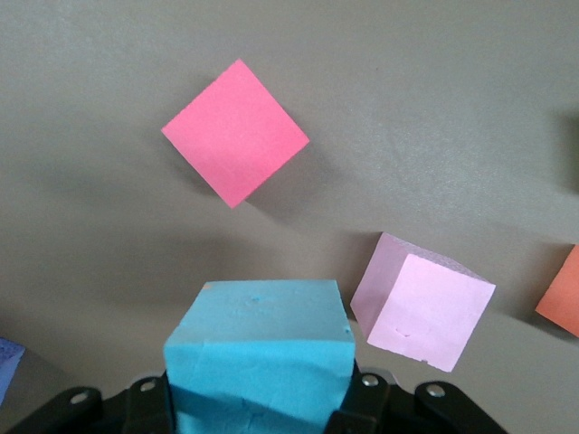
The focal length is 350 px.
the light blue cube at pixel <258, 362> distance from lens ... 11.3 centimetres.
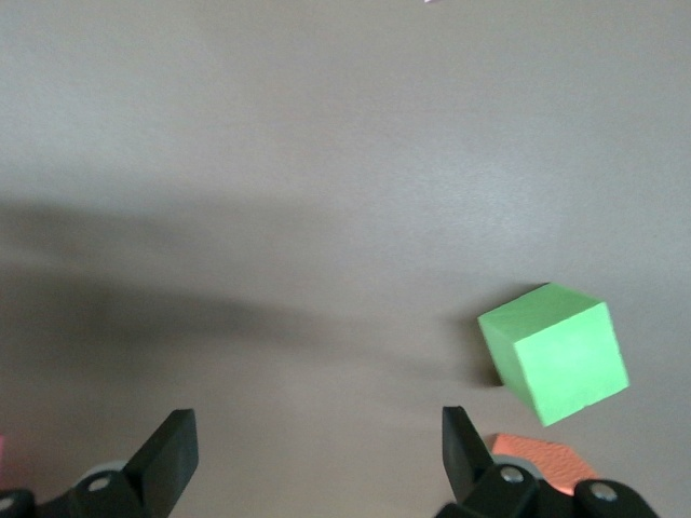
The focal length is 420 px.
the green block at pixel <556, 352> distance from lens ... 24.9 centimetres.
